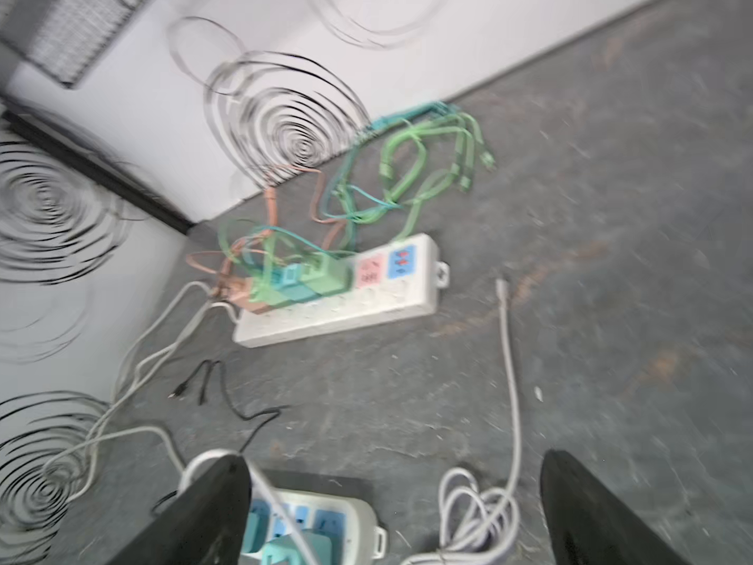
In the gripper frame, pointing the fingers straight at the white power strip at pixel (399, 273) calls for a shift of 0.01 meters right and 0.08 meters down.
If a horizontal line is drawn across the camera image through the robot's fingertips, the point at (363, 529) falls below it.
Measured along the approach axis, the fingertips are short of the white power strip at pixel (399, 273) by 0.27 meters.
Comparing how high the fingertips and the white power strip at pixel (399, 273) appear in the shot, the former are lower.
